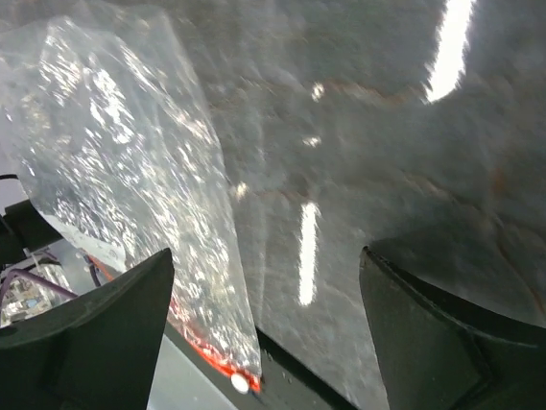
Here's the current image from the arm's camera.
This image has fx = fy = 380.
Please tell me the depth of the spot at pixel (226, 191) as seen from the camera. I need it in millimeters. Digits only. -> 205
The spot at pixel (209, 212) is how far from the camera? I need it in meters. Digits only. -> 0.224
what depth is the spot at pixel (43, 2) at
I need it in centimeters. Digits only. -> 28.0
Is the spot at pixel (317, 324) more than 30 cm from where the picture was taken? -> No
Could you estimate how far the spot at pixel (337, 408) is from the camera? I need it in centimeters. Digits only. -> 22.0
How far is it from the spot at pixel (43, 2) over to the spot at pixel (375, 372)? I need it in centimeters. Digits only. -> 33.7
